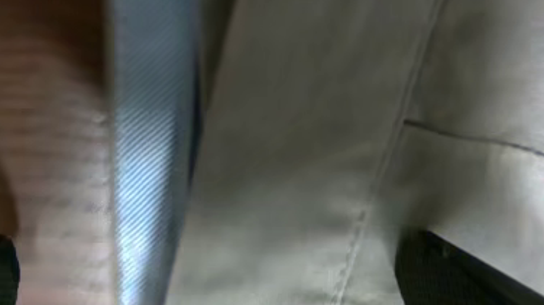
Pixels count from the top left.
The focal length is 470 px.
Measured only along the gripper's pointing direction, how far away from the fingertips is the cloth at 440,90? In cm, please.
Roughly 1.5 centimeters ahead of the tips.
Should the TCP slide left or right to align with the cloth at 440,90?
Looks like right.
